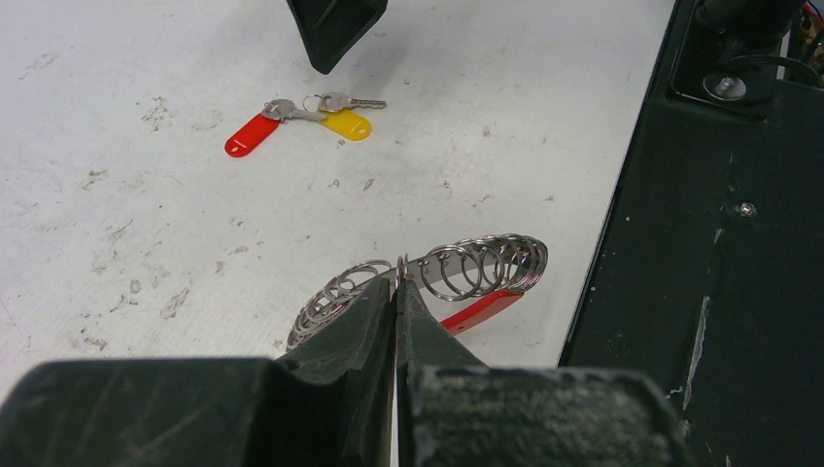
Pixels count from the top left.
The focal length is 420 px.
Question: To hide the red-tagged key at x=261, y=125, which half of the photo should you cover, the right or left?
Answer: left

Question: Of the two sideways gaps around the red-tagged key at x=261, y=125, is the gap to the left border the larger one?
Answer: no

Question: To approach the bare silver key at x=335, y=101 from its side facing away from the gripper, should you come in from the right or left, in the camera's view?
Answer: left

